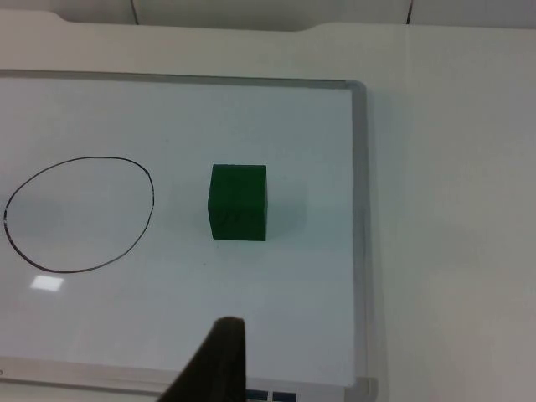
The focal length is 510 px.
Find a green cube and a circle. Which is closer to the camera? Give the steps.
Green cube: at (239, 202), depth ≈ 43.0 cm
Circle: at (80, 213), depth ≈ 49.7 cm
Compare the depths: 43.0 < 49.7
Answer: green cube
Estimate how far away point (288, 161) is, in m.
0.532
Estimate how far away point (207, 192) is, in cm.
50.9
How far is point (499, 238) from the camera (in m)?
0.463
